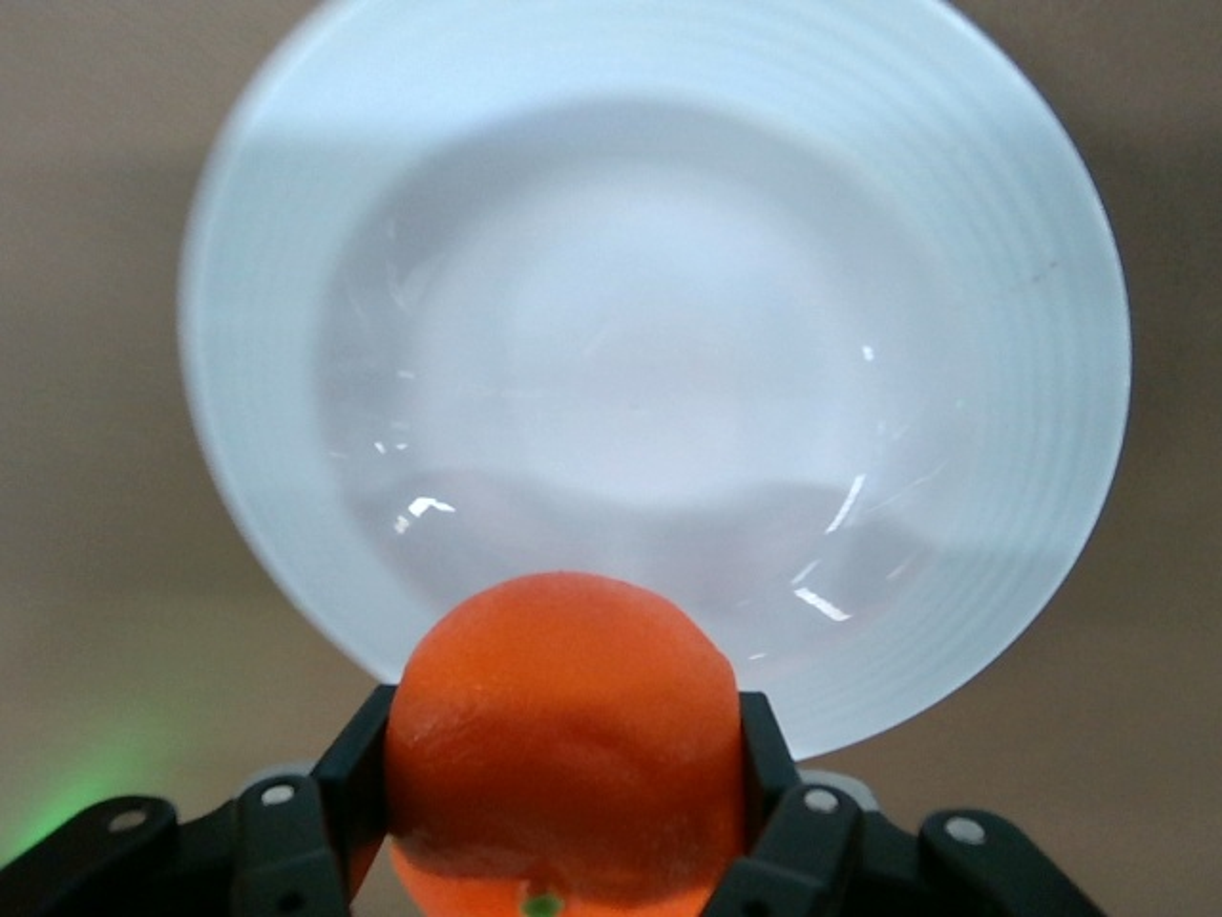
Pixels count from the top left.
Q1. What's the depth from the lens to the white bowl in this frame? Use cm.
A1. around 17.4 centimeters

